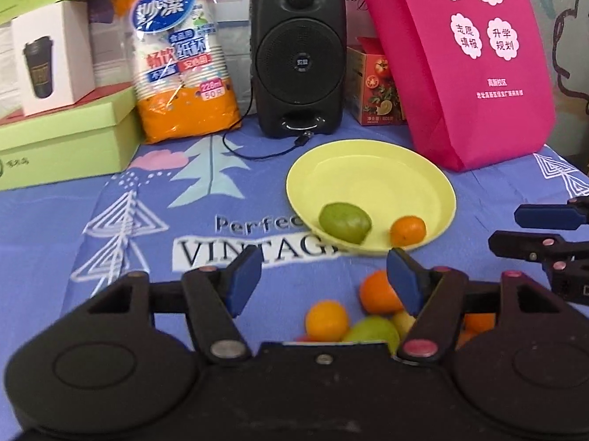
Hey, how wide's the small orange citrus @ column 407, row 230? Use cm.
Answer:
Roughly 3.5 centimeters.
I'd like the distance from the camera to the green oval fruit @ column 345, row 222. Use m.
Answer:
0.287 meters.
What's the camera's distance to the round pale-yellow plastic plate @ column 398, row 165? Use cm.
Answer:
About 40.8 centimeters.
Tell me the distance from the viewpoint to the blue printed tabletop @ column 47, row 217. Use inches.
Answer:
11.0 inches.
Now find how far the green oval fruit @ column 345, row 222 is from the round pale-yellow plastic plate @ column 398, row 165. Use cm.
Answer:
Close to 15.3 centimeters.
